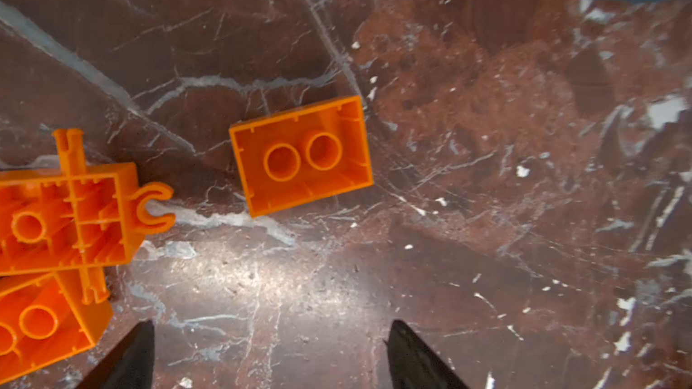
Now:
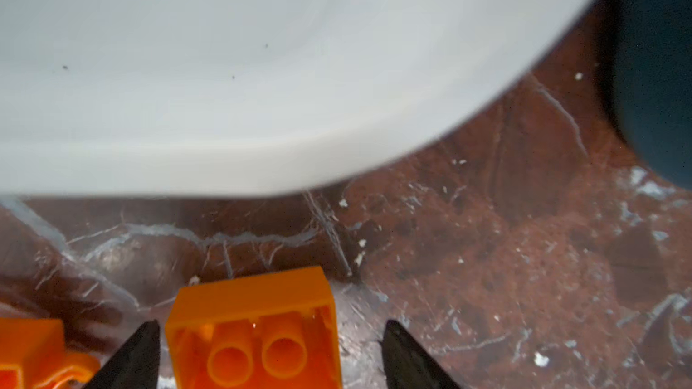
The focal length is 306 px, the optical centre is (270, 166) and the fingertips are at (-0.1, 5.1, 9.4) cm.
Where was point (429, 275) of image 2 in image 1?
[429, 104]
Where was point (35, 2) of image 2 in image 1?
out of view
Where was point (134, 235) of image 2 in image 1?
[187, 87]
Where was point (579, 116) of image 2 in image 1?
out of view
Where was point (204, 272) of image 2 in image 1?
[247, 116]
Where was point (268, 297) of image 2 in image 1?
[306, 110]
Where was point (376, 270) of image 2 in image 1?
[386, 103]
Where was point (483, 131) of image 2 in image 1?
out of view
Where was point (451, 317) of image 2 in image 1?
[449, 140]
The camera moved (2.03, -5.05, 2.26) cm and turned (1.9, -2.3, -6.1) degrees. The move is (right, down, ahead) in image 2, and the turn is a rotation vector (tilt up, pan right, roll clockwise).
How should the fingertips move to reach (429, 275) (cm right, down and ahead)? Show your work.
Match in image 1: (429, 104)
Lens distortion: small
Without the rotation = (429, 104) rotated by (-1.9, 2.3, 6.1) degrees = (449, 131)
Shift in y = 131 - 275 = -144 px
Pixels from centre = 131 - 166 = -35 px
Depth = (focal length * move down - pixels from centre * move ahead) / shift = (306 * (-5.05) - (-35) * 2.26) / (-144) = (-1545.3 - (-79.1)) / (-144) = -1466.2 / (-144) = 10.2 cm
Right of the camera ~ 5.3 cm
Down from the camera ~ 3.4 cm
From the fingertips = (right, down, depth) - fingertips = (5.3, 3.4, 10.2) - (-0.1, 5.1, 9.4) = (5.4, -1.7, 0.8) cm
Between the fingers? no
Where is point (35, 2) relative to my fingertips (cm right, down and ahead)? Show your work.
Match in image 1: out of view, so can't triangulate
Depth by eye ~ 8.6 cm
Right of the camera ~ -6.6 cm
Down from the camera ~ -4.3 cm
From the fingertips = (right, down, depth) - fingertips = (-6.6, -4.3, 8.6) - (-0.1, 5.1, 9.4) = (-6.5, -9.4, -0.8) cm
Between the fingers? no
